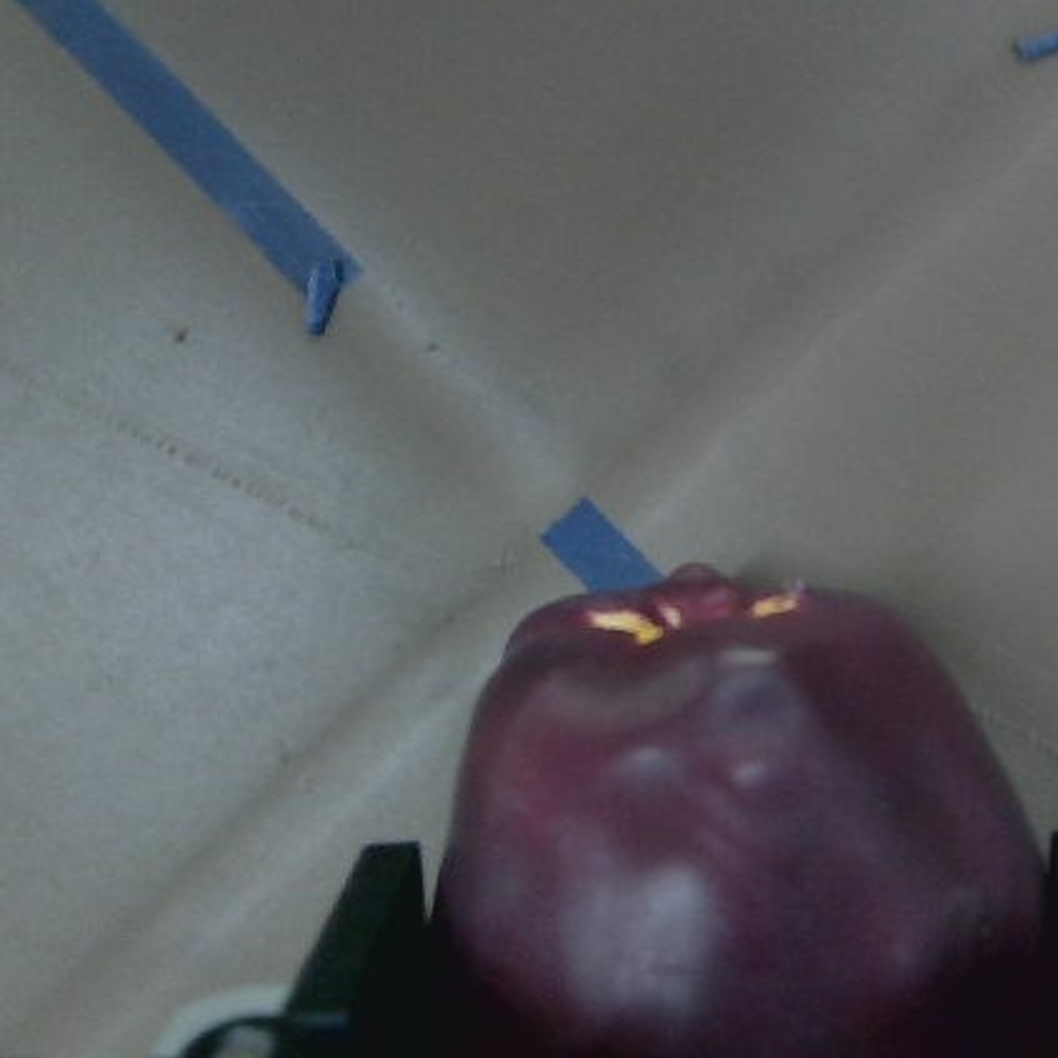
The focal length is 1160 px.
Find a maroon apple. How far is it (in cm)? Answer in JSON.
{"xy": [744, 834], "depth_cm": 13.5}
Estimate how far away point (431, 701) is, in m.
0.184
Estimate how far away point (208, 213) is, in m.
0.190
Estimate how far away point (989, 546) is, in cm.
17.5
